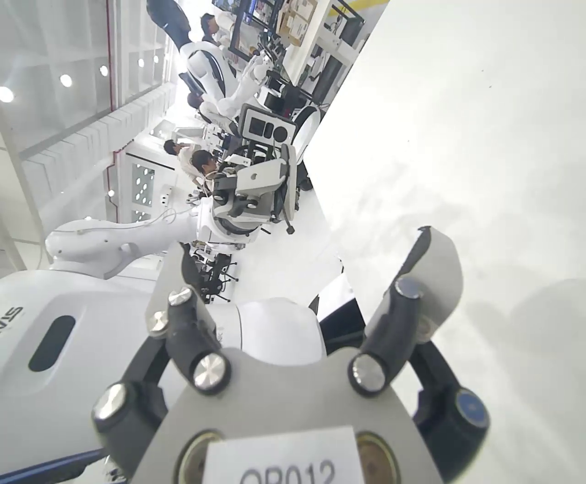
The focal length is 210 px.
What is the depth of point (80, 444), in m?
0.25
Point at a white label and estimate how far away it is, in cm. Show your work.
Pixel: (314, 456)
Edge pixels: (207, 455), (358, 455)
Span in pixels = 358 - 207 = 151 px
Actual span ≈ 3.2 cm
Distance = focal length * actual span / span in pixels = 210 * 3.2 / 151 = 4.5 cm
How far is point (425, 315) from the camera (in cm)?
7.6
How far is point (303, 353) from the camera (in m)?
0.43
